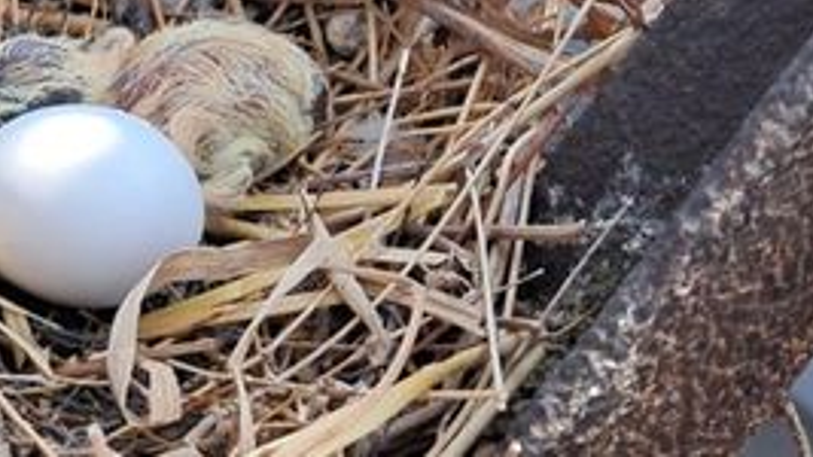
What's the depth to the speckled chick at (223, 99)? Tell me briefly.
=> Maybe 0.646 m.
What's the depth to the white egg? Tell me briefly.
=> Maybe 0.619 m.
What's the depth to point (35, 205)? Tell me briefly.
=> Maybe 0.618 m.
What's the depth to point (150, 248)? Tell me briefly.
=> Maybe 0.626 m.
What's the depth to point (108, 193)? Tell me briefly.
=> Maybe 0.627 m.
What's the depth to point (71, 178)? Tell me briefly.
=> Maybe 0.624 m.
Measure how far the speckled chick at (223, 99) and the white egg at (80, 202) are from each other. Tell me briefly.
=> Somewhere around 0.039 m.
